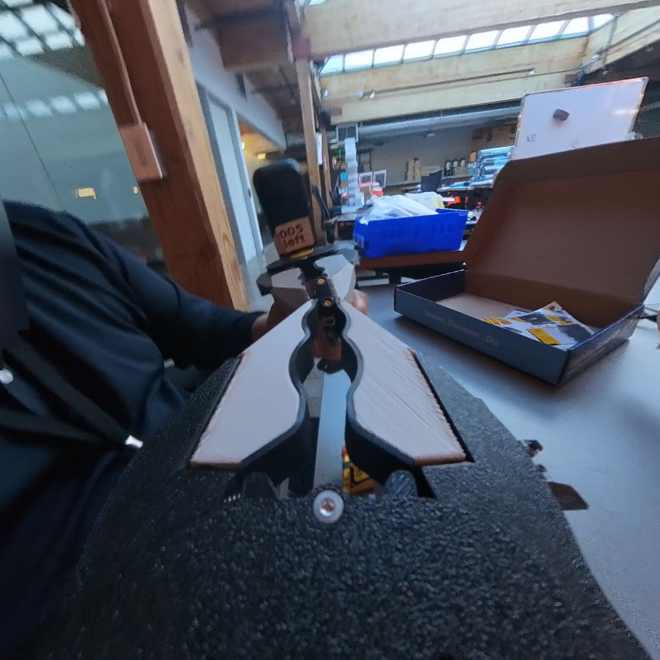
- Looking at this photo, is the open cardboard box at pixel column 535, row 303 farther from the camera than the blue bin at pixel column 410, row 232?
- no
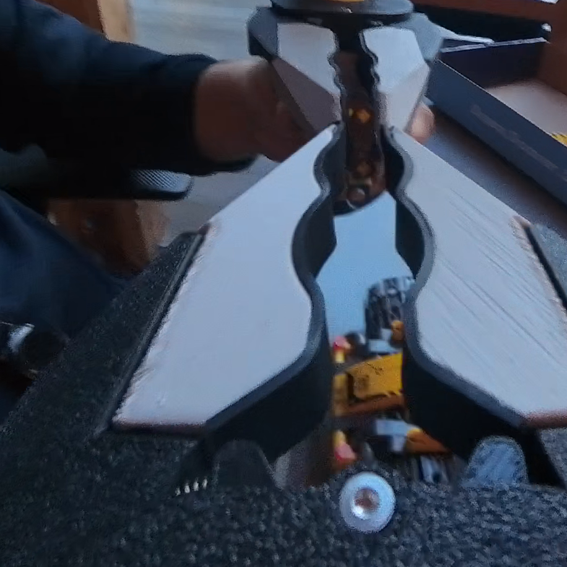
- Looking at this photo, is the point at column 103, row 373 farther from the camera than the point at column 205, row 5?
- no
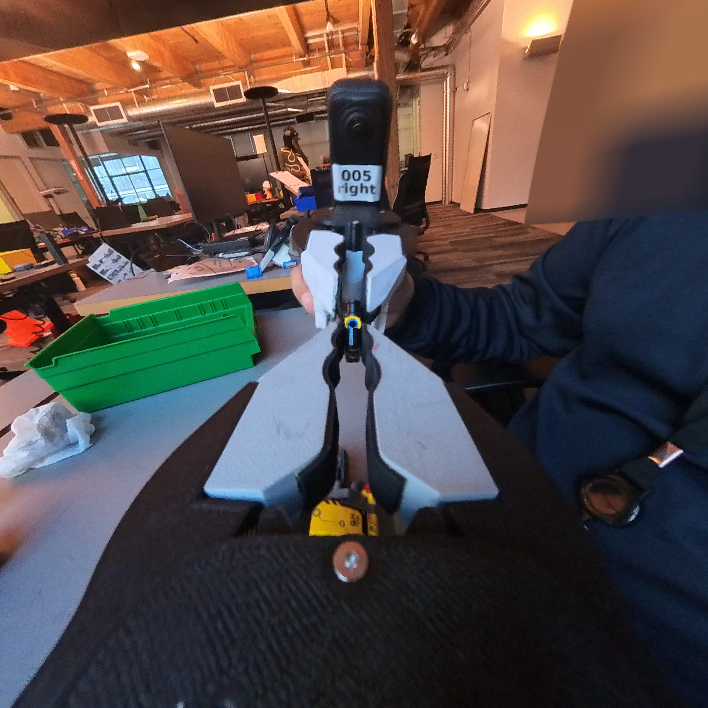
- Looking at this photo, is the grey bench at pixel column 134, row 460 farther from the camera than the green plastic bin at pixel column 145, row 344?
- no
